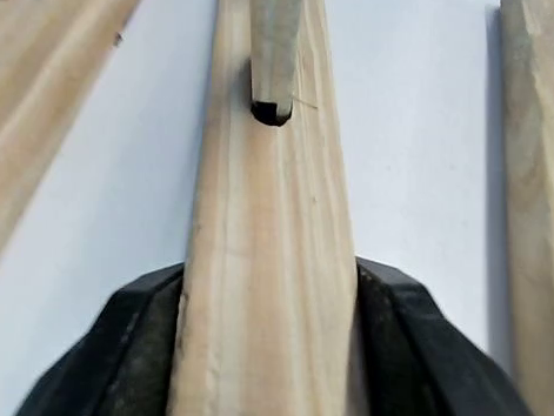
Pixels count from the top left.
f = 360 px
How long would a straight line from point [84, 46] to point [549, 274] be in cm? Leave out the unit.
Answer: 17.8
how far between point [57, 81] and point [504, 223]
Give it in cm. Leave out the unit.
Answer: 16.7
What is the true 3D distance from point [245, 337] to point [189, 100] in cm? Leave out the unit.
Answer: 11.0
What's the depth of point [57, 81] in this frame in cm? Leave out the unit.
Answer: 13.8
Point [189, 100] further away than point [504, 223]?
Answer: Yes.
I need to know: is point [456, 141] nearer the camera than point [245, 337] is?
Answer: No.
